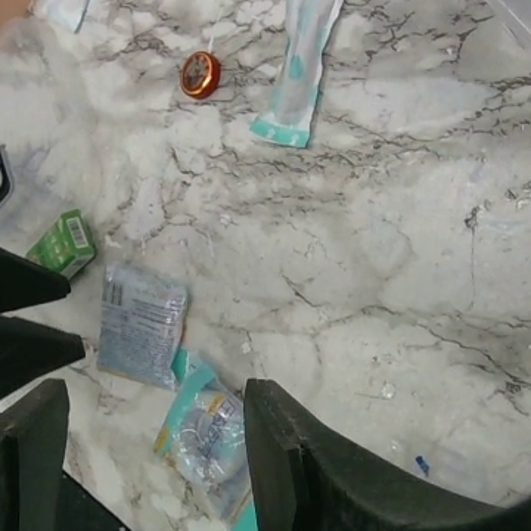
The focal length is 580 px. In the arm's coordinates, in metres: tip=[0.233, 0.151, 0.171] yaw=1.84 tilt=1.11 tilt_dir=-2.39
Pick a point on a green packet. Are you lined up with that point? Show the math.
Green packet: at (64, 250)
Where the gripper would land if it went straight down: (397, 362)
Error right in the picture ≈ -0.219 m
Error up in the picture ≈ 0.073 m
Picture right, in the arm's axes = (cos(yaw), sin(yaw)) = (cos(1.84), sin(1.84)) = (-0.266, 0.964)
Picture up, in the arm's axes = (-sin(yaw), cos(yaw)) = (-0.964, -0.266)
Move = error right * picture right + error up * picture up = -0.219 * (-0.266, 0.964) + 0.073 * (-0.964, -0.266) = (-0.012, -0.231) m
Target = tip + move = (0.233, 0.151) + (-0.012, -0.231) = (0.221, -0.080) m
Distance to move = sqrt((-0.012)^2 + (-0.231)^2) = 0.231 m
Lined up (within 0.02 m)? 0.231 >= 0.02, so no
